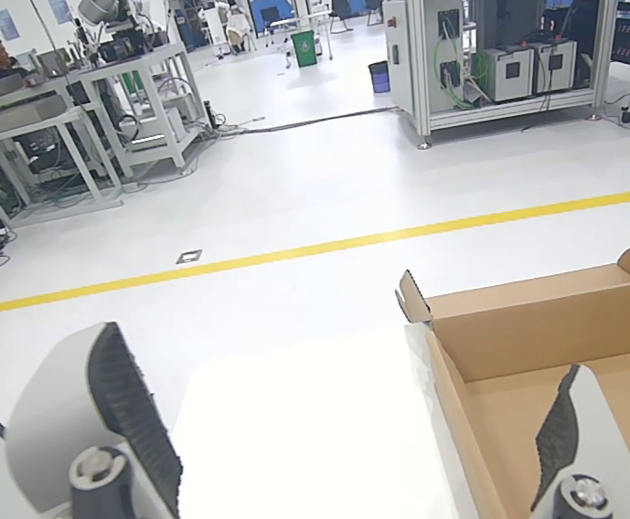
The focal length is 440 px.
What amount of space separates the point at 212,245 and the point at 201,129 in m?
2.199

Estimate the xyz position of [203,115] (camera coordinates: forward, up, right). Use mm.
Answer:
(4577, 1363, -1067)

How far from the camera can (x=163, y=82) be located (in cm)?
420.6

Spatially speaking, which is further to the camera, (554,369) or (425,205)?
(425,205)

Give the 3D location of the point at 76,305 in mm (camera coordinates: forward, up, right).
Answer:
(2202, -227, -1180)

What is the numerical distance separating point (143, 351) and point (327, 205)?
1306 mm

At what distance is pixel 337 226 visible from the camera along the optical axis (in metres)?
2.343

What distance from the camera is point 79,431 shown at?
0.081 meters

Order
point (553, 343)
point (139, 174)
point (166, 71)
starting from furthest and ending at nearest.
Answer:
point (166, 71), point (139, 174), point (553, 343)

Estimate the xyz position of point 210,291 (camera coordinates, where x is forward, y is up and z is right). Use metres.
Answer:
(2.042, -0.146, -0.476)

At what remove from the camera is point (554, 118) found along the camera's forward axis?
3062 mm

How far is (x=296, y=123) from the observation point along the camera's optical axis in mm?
4277

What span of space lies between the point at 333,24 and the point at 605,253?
22.360 ft

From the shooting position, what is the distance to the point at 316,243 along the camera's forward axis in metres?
2.242

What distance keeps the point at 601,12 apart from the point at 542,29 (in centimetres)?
64.9

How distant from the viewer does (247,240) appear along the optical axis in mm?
2419

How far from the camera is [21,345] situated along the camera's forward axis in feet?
6.587

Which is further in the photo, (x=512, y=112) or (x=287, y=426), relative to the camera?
(x=512, y=112)

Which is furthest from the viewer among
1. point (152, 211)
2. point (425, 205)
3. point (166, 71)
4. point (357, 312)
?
point (166, 71)

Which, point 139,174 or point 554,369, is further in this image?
point 139,174

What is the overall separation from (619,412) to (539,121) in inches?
124.75

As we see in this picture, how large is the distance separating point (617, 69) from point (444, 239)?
2360 millimetres

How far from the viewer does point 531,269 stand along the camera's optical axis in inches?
66.22
